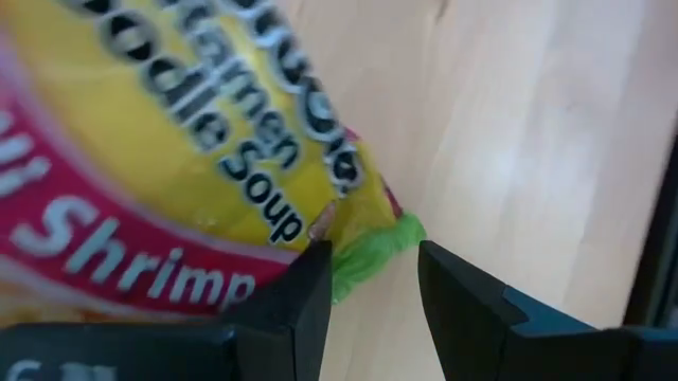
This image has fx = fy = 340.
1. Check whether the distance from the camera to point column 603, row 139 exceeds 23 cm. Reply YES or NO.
NO
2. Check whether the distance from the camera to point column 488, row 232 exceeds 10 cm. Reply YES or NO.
YES
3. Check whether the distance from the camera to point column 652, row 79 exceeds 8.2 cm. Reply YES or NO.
YES
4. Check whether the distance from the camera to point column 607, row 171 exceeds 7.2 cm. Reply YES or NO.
YES
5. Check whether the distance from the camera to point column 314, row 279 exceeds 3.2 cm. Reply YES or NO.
YES
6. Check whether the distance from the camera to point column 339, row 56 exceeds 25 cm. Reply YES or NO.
NO
